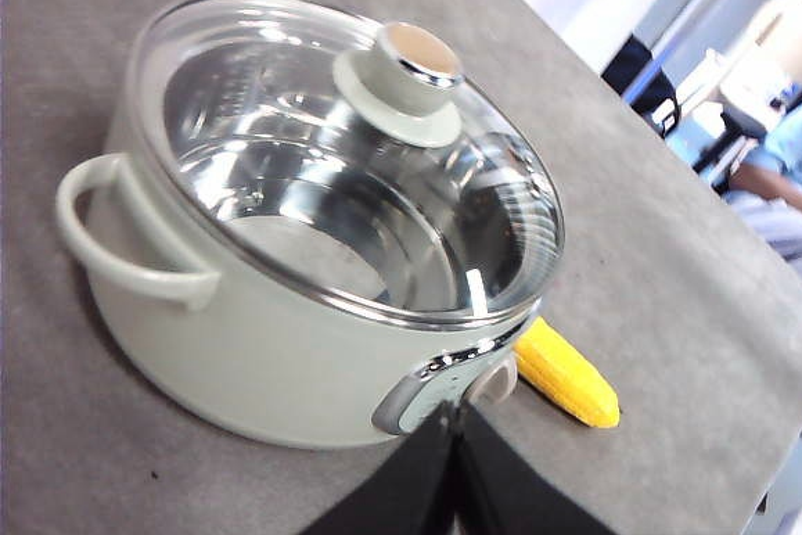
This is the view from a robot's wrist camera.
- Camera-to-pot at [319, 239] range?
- Approx. 0.458 m
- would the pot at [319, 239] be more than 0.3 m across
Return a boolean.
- False
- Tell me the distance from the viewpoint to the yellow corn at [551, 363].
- Approx. 0.463 m
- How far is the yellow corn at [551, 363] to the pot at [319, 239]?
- Approx. 0.194 m
